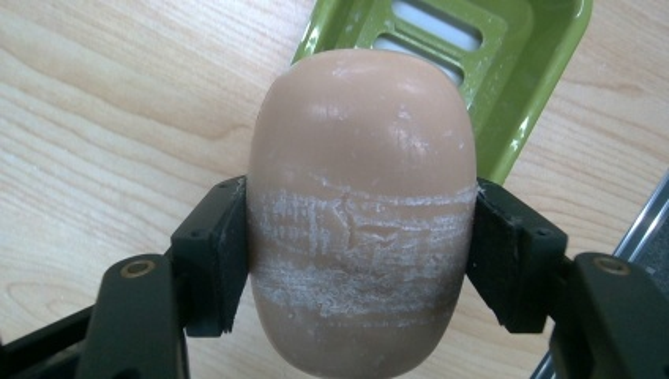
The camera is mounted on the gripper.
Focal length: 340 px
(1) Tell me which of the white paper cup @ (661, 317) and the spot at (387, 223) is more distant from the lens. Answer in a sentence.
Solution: I can't see the white paper cup here.
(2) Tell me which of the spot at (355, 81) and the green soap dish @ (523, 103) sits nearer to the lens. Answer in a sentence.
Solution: That would be the spot at (355, 81).
